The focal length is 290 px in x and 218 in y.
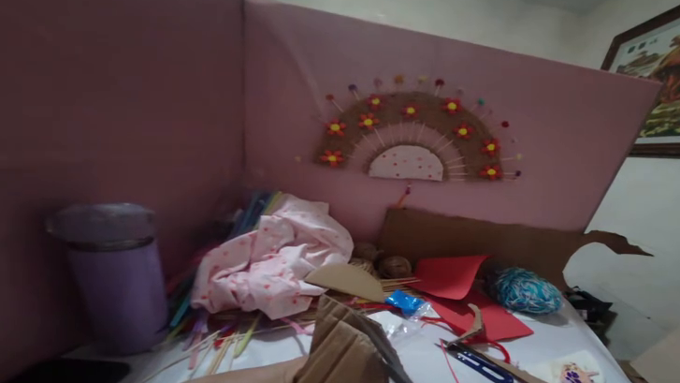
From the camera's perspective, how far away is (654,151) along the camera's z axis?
1.153m

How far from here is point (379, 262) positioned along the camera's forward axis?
2.028 ft

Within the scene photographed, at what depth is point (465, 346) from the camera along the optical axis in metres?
0.362

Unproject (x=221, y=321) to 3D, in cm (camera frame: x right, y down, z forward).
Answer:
(-16.3, 24.3, 42.8)

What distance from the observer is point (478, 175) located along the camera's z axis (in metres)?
0.576

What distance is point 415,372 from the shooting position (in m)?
0.321

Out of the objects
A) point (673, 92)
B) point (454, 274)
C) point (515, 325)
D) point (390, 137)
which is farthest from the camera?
point (673, 92)

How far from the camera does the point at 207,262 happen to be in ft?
1.475

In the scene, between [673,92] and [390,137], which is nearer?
[390,137]

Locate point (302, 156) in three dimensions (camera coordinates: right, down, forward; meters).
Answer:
(-0.065, -0.086, 0.639)

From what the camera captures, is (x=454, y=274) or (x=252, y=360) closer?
(x=252, y=360)

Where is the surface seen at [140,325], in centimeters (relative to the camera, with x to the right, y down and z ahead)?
(-22.3, 20.6, 37.2)

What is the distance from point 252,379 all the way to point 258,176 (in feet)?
1.698

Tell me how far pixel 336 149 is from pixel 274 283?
34.8 cm

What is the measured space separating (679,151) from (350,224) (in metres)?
1.553

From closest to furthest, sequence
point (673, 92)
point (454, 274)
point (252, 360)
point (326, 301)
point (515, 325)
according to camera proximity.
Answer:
1. point (326, 301)
2. point (252, 360)
3. point (515, 325)
4. point (454, 274)
5. point (673, 92)

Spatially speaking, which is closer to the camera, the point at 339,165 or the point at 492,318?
the point at 492,318

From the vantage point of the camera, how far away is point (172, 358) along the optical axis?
1.206 ft

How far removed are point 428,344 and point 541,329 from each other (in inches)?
8.98

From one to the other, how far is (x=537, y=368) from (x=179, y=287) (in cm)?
53.5

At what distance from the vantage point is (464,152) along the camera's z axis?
1.874 ft

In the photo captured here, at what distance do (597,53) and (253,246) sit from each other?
2829 millimetres

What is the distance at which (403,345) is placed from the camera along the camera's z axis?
37.6 centimetres
